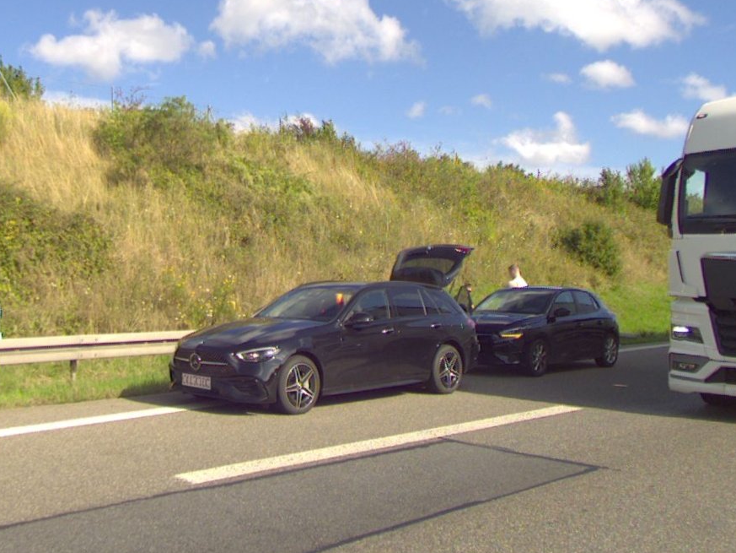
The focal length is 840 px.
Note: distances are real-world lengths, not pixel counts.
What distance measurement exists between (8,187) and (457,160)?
2750cm

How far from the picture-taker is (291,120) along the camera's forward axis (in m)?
40.2

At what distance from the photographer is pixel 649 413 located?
10192 mm

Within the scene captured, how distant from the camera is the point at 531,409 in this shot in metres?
10.2

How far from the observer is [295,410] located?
9.32 metres

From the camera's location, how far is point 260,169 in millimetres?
25342

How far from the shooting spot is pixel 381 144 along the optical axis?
33.8 meters

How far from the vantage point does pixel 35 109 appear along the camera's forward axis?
23.5 metres

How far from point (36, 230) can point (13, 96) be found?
1045 cm

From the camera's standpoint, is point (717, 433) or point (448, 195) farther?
point (448, 195)

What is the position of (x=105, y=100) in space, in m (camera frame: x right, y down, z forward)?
(-8.65, -5.62, 26.70)

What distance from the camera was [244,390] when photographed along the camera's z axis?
358 inches

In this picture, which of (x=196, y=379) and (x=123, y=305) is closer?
(x=196, y=379)

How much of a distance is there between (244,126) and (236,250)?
11896 millimetres

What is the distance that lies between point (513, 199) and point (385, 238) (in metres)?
12.9

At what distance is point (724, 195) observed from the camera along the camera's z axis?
1160 centimetres

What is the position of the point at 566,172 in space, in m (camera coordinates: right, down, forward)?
(11.30, -5.83, 51.47)

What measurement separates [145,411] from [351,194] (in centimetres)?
2113

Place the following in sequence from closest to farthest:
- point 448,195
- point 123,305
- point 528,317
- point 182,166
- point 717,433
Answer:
point 717,433, point 528,317, point 123,305, point 182,166, point 448,195

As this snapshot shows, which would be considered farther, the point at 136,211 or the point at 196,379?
the point at 136,211

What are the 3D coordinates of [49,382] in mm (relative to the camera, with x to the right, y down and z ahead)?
(-4143, 1337, 10400)

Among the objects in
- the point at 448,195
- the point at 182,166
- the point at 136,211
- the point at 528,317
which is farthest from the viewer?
the point at 448,195

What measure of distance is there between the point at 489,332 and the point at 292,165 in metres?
16.3
